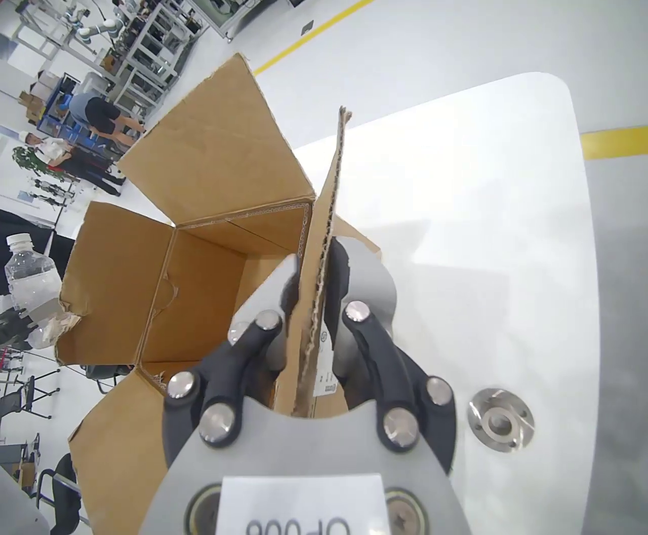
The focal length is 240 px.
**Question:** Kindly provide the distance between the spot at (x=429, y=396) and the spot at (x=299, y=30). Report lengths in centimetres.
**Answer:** 271.9 centimetres

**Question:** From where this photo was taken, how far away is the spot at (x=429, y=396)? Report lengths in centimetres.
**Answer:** 6.4 centimetres

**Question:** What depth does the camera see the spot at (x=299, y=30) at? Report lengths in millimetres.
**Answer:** 1926 millimetres

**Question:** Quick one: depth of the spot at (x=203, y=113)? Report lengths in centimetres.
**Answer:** 20.2 centimetres

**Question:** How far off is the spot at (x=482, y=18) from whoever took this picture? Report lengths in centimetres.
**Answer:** 98.2 centimetres

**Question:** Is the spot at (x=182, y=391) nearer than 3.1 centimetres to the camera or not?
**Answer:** no

